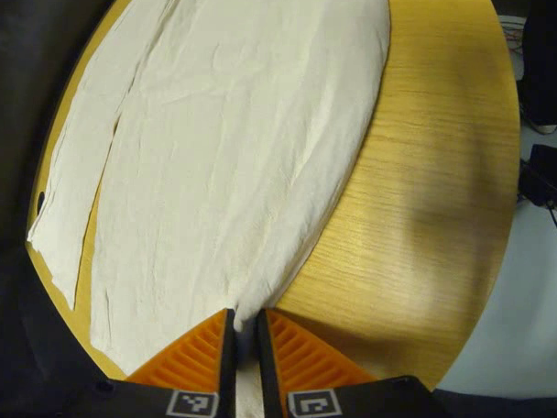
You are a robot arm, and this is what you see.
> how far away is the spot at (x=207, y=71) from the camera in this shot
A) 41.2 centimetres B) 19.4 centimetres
B
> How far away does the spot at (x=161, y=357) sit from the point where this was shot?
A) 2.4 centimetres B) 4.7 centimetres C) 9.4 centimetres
C
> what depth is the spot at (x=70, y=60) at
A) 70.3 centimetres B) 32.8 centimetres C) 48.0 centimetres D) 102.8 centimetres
C
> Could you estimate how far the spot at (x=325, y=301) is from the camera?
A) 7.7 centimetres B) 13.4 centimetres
B
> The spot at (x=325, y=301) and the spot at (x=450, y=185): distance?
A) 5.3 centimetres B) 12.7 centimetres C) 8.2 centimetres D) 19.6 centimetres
C
